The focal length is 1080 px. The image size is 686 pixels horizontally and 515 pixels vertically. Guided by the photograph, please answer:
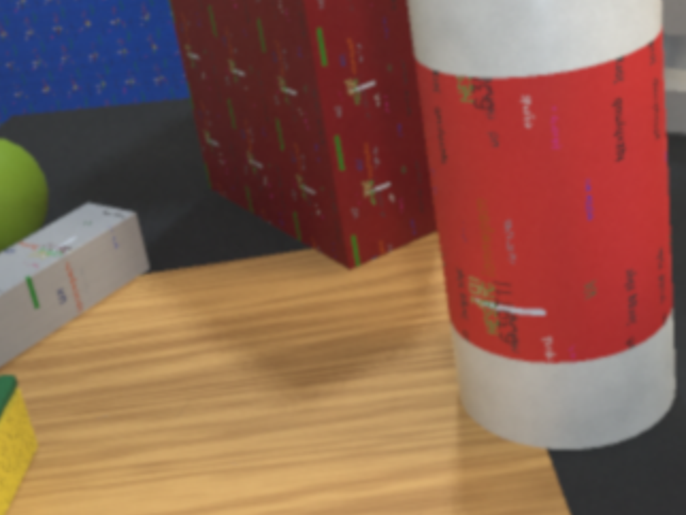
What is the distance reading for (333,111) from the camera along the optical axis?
1.823 ft

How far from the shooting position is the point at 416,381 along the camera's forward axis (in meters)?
0.49

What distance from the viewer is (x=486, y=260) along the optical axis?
0.41 meters

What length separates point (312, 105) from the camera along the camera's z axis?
0.56 metres

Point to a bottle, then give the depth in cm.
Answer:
(537, 30), 36.2 cm

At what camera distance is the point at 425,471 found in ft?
1.44

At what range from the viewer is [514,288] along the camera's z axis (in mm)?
412

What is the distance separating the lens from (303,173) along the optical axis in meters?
0.60

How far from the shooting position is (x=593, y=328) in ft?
1.36
